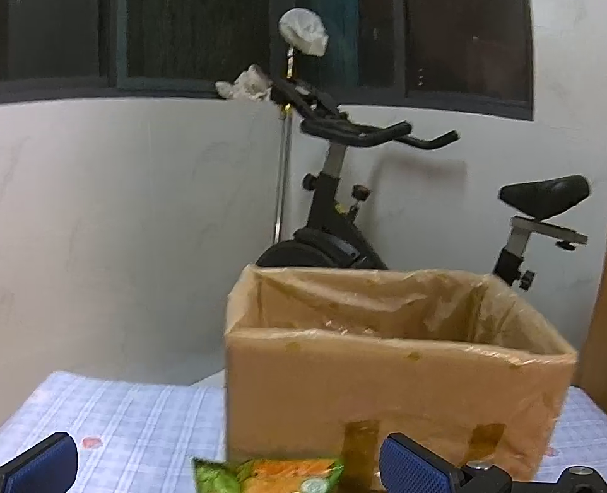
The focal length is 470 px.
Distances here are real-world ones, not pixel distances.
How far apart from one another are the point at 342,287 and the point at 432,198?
1074 millimetres

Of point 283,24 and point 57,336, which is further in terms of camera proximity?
point 283,24

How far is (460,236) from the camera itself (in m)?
1.421

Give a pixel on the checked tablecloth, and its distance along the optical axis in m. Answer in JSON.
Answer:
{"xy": [136, 435], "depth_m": 0.536}

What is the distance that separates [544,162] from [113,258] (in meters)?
1.274

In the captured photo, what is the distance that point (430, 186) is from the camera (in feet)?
4.831

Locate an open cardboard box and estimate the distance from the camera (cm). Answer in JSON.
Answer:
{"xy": [394, 398], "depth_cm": 34.1}

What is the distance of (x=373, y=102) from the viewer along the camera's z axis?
166.0cm

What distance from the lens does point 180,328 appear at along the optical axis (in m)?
1.487

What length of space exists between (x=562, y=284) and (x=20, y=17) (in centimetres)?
179.0

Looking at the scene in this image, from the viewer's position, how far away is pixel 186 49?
5.242ft

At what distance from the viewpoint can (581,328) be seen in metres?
1.166

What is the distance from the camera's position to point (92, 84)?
1.280 m

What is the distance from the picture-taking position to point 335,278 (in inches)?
19.46

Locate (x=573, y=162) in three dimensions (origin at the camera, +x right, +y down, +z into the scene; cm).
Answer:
(76.9, -26.0, 114.3)

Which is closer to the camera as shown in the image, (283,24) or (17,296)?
(17,296)

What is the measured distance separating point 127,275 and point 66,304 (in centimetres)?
21.2

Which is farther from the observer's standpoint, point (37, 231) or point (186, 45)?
point (186, 45)

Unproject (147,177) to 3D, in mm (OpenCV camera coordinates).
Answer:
(-454, -213, 1309)
